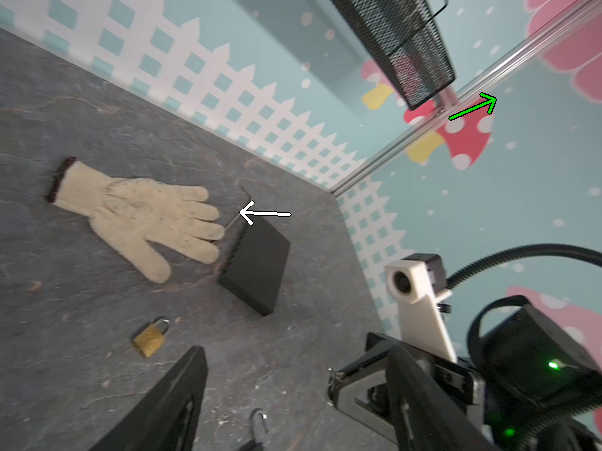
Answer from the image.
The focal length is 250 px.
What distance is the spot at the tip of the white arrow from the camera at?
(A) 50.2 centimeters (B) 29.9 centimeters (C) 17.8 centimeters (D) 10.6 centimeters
A
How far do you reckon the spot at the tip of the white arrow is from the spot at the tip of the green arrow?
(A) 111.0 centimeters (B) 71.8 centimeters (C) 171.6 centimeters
B
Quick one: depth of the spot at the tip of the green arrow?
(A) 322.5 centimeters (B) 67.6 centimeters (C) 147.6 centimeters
B
